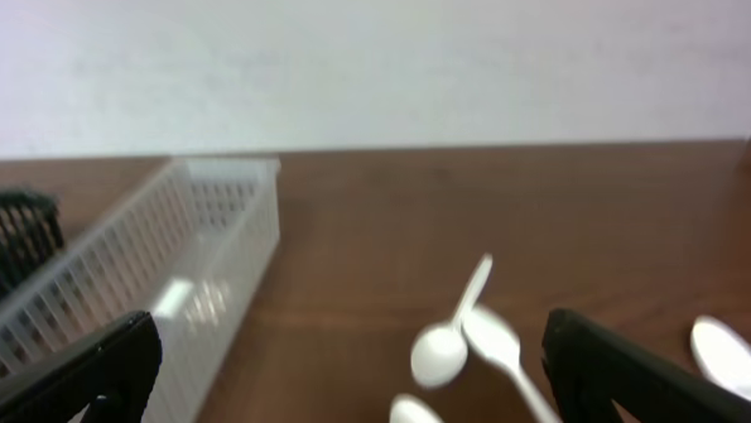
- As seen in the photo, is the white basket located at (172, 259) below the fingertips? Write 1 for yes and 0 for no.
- 0
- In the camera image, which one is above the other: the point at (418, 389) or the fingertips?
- the fingertips
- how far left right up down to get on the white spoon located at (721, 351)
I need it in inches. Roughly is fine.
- right by 11 in, down by 6 in
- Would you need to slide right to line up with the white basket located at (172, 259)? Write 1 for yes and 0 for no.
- 0
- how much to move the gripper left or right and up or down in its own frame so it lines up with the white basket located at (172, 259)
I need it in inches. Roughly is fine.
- left by 7 in, down by 7 in
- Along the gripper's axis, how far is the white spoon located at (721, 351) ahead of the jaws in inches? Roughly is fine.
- 6 in
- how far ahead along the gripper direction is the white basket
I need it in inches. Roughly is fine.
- 11 in
